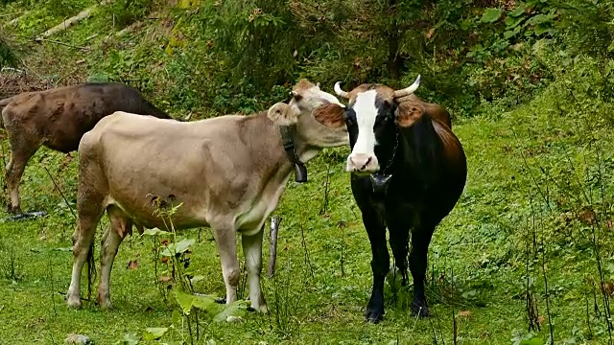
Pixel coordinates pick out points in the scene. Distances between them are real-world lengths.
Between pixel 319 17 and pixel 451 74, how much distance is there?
2169 mm

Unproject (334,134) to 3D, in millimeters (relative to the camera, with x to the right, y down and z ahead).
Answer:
(223, -309, 8492)

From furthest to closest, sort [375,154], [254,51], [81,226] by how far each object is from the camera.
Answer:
1. [254,51]
2. [81,226]
3. [375,154]

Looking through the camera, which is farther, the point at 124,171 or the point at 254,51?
the point at 254,51

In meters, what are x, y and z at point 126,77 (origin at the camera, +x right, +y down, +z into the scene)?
(-3.57, -1.88, 20.53)

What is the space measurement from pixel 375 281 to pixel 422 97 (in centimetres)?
706

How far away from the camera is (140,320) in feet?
27.5

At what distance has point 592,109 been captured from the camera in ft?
39.0

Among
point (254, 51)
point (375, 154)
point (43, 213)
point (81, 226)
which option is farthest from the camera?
point (254, 51)

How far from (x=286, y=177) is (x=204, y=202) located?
2.29ft

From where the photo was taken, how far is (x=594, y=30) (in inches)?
504

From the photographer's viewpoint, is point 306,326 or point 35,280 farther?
point 35,280

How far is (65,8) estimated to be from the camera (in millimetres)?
26531

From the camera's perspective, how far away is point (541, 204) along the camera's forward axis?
10539 millimetres

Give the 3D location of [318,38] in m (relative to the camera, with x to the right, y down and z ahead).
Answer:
(0.19, -2.08, 16.17)

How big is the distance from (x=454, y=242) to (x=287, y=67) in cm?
700

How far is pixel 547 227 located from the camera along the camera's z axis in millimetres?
9750

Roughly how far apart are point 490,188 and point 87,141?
4.86 meters

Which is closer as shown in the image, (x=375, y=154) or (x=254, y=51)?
(x=375, y=154)

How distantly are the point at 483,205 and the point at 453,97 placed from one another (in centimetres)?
420

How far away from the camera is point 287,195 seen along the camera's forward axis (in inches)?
540

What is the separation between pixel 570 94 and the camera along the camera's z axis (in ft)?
40.3

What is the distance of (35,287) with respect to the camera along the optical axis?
984 centimetres
